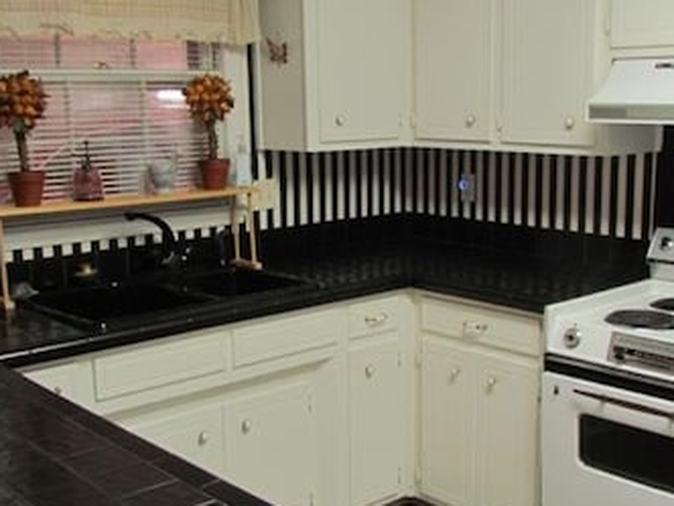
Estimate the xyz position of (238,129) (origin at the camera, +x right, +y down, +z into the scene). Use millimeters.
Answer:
(-392, -493, 3766)

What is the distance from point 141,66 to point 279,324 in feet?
3.69

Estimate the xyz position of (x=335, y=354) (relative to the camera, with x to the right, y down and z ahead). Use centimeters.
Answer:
(0, 37, 335)

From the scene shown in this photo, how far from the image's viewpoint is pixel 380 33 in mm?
3777

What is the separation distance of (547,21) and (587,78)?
273mm

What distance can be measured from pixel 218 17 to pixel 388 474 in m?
1.87

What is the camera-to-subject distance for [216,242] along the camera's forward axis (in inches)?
145

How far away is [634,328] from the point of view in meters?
2.78

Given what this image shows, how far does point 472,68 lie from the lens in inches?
143

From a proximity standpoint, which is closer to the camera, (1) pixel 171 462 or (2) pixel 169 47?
(1) pixel 171 462

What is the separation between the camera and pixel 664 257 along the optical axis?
3.28 meters

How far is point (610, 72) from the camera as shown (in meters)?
3.16

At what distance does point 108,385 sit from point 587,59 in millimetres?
1924

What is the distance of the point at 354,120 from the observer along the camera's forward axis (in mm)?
3724

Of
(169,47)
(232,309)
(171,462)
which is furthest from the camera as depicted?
(169,47)

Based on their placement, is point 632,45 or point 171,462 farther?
point 632,45

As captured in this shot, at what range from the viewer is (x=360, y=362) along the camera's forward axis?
3425 mm

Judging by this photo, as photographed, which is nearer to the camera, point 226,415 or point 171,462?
point 171,462

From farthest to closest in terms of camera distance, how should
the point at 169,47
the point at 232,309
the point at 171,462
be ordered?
1. the point at 169,47
2. the point at 232,309
3. the point at 171,462

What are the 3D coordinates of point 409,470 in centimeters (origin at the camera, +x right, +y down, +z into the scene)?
(28, 86, 364)

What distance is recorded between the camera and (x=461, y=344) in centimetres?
338

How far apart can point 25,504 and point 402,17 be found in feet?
9.22

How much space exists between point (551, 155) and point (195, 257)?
1449 mm
